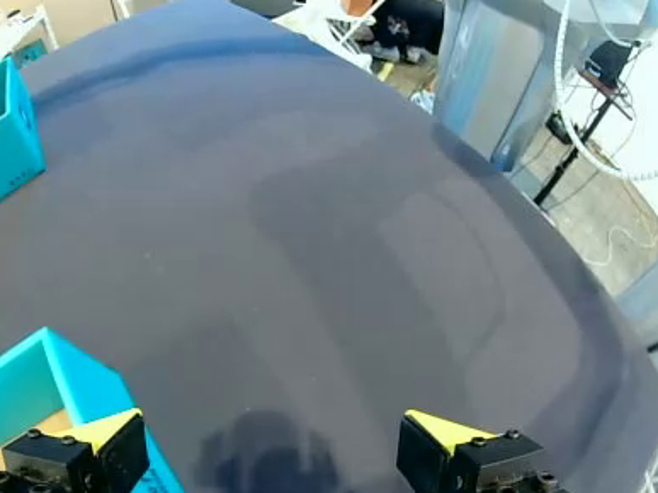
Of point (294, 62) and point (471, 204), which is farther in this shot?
point (294, 62)

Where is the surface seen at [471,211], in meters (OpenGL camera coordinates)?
(0.215, 0.055, -0.510)

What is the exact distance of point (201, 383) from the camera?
1.091 ft

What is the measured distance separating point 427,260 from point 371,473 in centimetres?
26.3

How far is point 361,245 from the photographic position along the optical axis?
450 mm

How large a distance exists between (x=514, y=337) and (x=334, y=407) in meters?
0.247

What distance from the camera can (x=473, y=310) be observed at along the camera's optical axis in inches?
16.54

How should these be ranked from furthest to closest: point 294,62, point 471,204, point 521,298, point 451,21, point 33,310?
point 451,21
point 294,62
point 471,204
point 521,298
point 33,310

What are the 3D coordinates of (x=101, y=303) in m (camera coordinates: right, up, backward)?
(-0.269, -0.064, -0.362)

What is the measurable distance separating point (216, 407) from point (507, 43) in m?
0.893

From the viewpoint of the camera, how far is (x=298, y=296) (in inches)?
15.80

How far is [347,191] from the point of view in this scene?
498mm

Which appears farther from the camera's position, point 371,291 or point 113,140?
point 113,140

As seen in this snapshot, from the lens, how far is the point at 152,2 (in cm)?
178.6

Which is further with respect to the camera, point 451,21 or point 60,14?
point 60,14

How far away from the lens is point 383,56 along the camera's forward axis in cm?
236.1

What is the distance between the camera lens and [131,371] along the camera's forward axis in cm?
32.6

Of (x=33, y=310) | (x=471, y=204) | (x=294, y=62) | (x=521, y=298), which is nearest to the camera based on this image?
(x=33, y=310)

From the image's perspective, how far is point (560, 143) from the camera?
2.131 meters

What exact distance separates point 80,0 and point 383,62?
6.966ft

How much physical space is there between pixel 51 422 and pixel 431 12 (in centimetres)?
296.7

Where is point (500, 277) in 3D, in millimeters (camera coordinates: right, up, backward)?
(237, -38, -452)

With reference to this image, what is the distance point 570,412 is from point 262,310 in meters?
0.422
